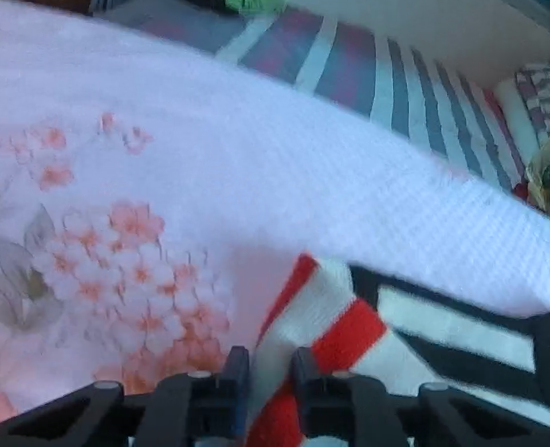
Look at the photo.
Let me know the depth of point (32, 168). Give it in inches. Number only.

7.5

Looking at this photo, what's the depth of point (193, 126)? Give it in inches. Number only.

10.0

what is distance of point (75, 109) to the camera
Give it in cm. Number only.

23.2

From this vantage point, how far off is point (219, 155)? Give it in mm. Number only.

242

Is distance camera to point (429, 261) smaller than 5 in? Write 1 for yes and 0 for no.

0

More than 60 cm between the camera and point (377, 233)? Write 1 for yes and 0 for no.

0

